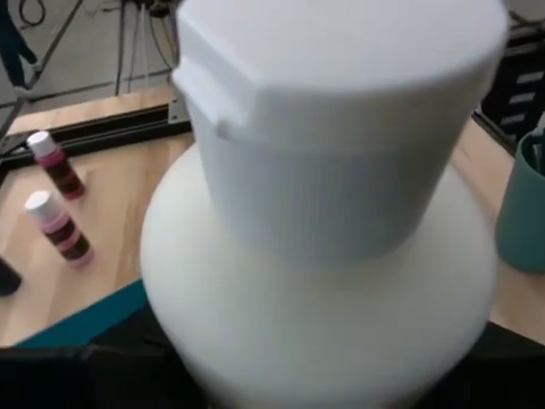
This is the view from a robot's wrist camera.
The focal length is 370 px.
Q1. Depth of the point at (110, 210) from the viewer (inches)?
A1. 19.3

Q2. Depth of the point at (40, 214) from the viewer (inches)?
A2. 14.5

Q3. Depth of the point at (125, 209) from the viewer (inches)?
A3. 19.3

